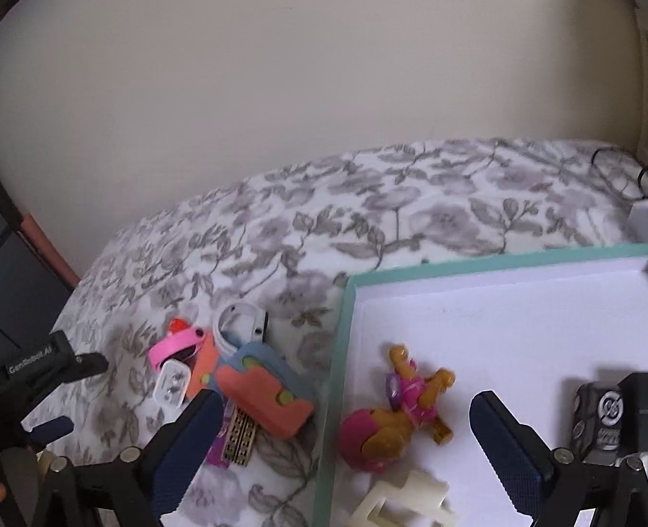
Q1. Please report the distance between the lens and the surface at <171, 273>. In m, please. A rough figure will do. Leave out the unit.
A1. 0.42

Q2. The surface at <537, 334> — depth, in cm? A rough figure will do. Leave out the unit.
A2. 16

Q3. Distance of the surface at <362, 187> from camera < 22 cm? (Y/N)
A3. N

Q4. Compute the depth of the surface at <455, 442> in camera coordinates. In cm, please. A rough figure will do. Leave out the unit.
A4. 14

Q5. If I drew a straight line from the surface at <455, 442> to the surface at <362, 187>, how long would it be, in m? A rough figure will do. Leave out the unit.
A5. 0.31

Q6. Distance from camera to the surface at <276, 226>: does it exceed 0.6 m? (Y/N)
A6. N

